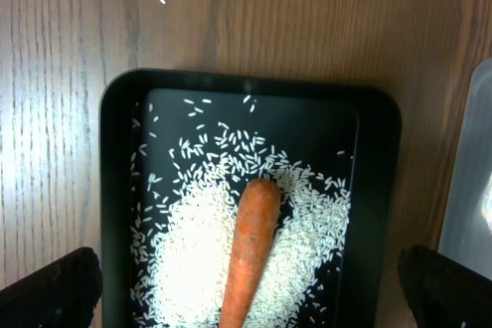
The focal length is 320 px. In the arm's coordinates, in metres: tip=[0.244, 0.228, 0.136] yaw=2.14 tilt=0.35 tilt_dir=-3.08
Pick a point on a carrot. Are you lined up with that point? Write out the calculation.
Carrot: pixel (259, 204)
Where the gripper would land: (212, 166)
Gap right in the image ≈ 0.030 m
Gap up in the image ≈ -0.022 m
Image right, in the arm's axes = (cos(yaw), sin(yaw)) = (cos(2.14), sin(2.14)) = (-0.539, 0.842)
Image up, in the arm's axes = (-sin(yaw), cos(yaw)) = (-0.842, -0.539)
Move = gap right × image right + gap up × image up = 0.030 × (-0.539, 0.842) + (-0.022) × (-0.842, -0.539) = (0.002, 0.037) m
Goal = tip + move = (0.244, 0.228) + (0.002, 0.037) = (0.246, 0.265) m
Length of the move = √(0.002² + 0.037²) = 0.037 m
Lined up (within 0.02 m)? 0.037 ≥ 0.02, so no
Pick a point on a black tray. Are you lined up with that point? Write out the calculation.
Black tray: pixel (357, 107)
Where the gripper would land: (212, 166)
Gap right in the image ≈ 0.107 m
Gap up in the image ≈ 0.042 m
Image right, in the arm's axes = (cos(yaw), sin(yaw)) = (cos(2.14), sin(2.14)) = (-0.539, 0.842)
Image up, in the arm's axes = (-sin(yaw), cos(yaw)) = (-0.842, -0.539)
Move = gap right × image right + gap up × image up = 0.107 × (-0.539, 0.842) + 0.042 × (-0.842, -0.539) = (-0.093, 0.067) m
Goal = tip + move = (0.244, 0.228) + (-0.093, 0.067) = (0.151, 0.295) m
Length of the move = √((-0.093)² + 0.067²) = 0.115 m
Lined up (within 0.02 m)? 0.115 ≥ 0.02, so no
